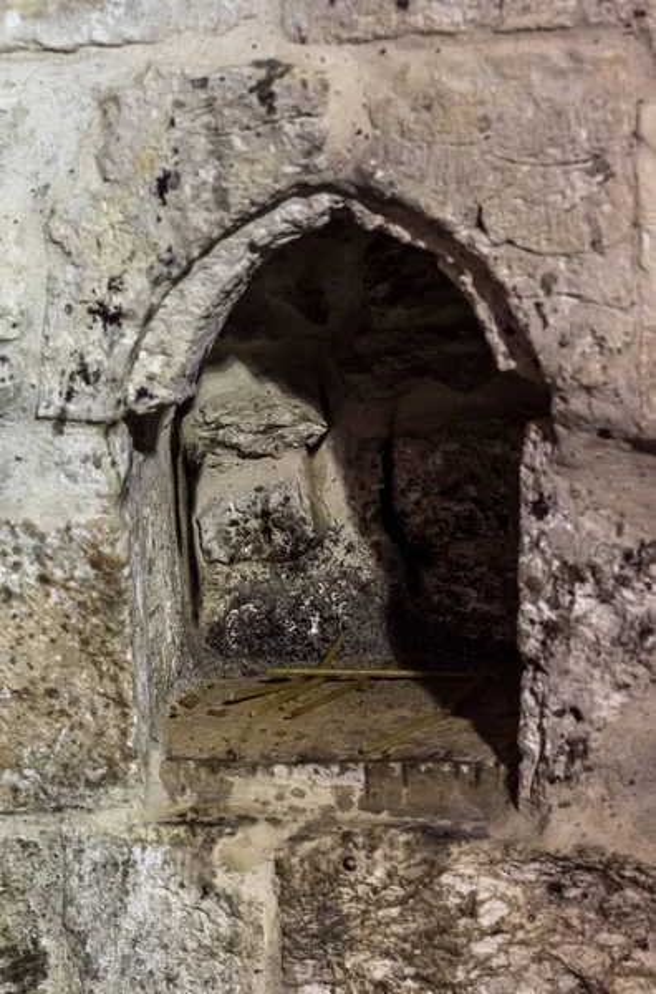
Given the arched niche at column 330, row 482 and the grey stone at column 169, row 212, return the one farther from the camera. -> arched niche
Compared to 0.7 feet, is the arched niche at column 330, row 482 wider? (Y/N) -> Y
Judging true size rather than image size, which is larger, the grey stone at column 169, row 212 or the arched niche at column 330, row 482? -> arched niche
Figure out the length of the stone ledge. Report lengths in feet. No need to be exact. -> 1
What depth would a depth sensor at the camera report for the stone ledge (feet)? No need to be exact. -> 7
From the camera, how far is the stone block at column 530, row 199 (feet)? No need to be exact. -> 6
